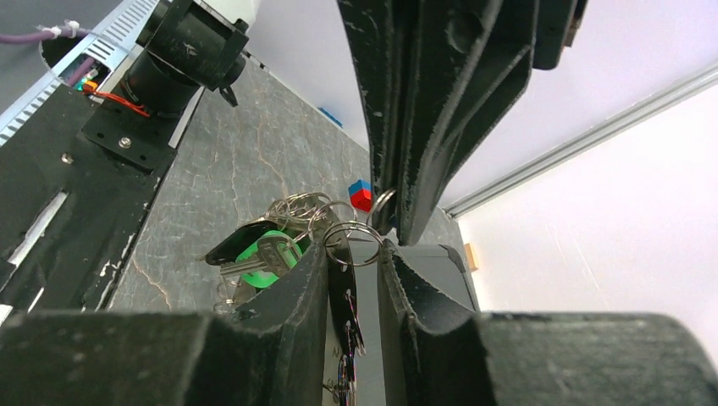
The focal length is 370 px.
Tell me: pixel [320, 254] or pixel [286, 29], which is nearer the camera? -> Pixel [320, 254].
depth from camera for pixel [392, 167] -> About 4.7 inches.
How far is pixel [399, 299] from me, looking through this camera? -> About 3.4 inches.
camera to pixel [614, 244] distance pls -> About 28.7 inches.
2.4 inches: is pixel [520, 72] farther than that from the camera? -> Yes.
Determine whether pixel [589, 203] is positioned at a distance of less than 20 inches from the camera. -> No.
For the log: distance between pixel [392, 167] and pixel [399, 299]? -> About 1.9 inches.
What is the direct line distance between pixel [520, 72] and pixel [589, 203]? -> About 31.7 inches.
